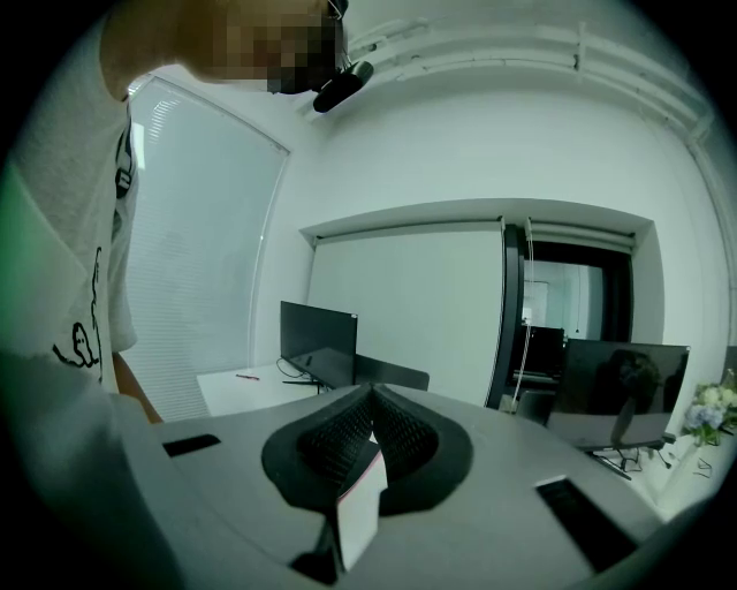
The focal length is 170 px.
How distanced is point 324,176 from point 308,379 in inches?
62.14

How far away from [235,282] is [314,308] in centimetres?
67.5

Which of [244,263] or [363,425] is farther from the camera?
[244,263]

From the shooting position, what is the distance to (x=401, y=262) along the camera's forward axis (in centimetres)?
101.7

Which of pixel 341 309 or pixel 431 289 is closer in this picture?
pixel 431 289

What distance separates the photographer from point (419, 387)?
66.5 cm

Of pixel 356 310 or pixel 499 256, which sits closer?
pixel 499 256

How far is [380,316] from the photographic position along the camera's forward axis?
1.052 meters

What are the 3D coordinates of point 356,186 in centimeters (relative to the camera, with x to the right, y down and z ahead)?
(-8.0, -76.1, 105.7)

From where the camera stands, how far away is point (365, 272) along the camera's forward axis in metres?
1.129

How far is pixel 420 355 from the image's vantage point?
91.4 centimetres

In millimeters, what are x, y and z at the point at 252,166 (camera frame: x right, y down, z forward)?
(-858, -980, 965)

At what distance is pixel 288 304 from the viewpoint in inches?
41.04

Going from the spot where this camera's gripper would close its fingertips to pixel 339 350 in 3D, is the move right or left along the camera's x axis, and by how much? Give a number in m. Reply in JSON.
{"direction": "left", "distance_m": 0.119}

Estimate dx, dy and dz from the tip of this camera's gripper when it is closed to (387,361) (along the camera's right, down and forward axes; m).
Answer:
(0.122, 0.324, 0.896)

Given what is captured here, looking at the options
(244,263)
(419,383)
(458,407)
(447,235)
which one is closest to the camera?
(458,407)

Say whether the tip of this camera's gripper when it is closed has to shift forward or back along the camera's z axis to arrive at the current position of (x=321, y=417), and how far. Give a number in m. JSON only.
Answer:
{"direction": "back", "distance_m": 0.040}

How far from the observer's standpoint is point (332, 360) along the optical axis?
29.89 inches

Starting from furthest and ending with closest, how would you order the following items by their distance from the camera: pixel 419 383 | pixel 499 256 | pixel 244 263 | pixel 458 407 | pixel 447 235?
pixel 244 263 > pixel 447 235 > pixel 499 256 > pixel 419 383 > pixel 458 407

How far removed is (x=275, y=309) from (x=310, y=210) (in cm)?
83.1

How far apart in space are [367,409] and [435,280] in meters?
0.912

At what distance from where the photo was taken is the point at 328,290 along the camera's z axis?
1.277 m

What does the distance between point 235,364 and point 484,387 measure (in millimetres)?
1572

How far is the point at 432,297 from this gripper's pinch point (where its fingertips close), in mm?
884

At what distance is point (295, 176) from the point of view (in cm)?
126.1

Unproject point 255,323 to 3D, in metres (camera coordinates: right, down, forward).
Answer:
(-0.828, 0.182, 1.134)

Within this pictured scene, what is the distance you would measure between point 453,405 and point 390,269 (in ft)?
3.285
